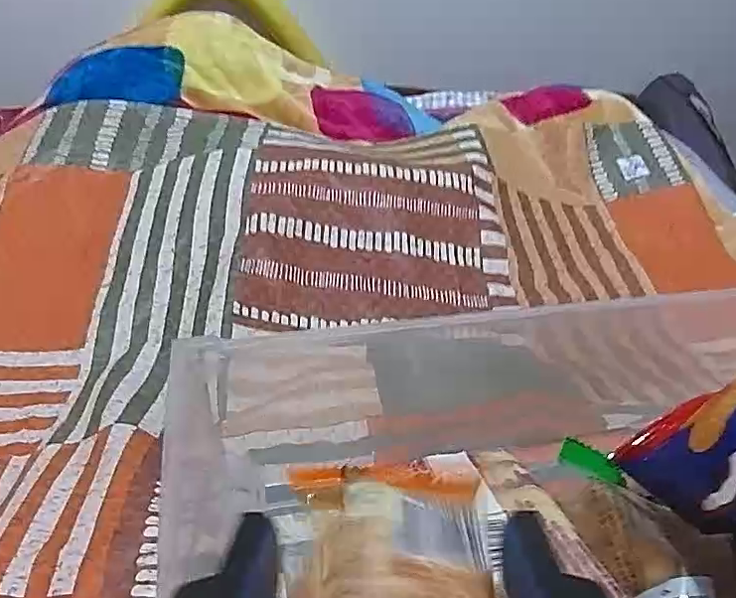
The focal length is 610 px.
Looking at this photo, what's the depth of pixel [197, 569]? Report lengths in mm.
132 millimeters.
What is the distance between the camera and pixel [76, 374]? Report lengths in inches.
13.7 inches.
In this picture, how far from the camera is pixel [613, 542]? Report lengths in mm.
155 millimeters.
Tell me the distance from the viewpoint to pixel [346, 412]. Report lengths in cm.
20.0 centimeters.
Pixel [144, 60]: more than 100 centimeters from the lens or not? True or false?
False.
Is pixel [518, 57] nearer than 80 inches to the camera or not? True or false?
True.
